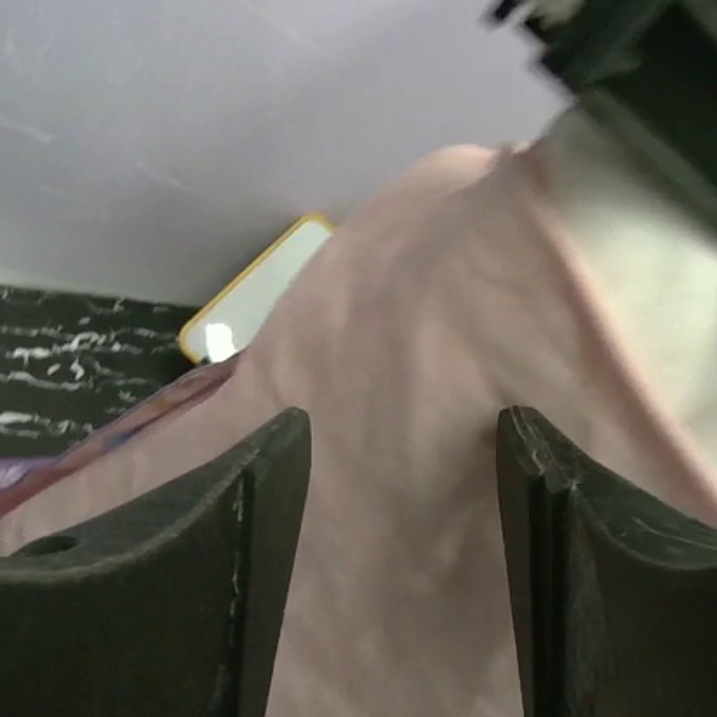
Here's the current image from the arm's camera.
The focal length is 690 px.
the pink cloth at pixel x=446, y=308 L-R distance from jaws	right 1.0 centimetres
remaining stroke from the fingertips to the pink cloth at pixel x=446, y=308	2.1 centimetres
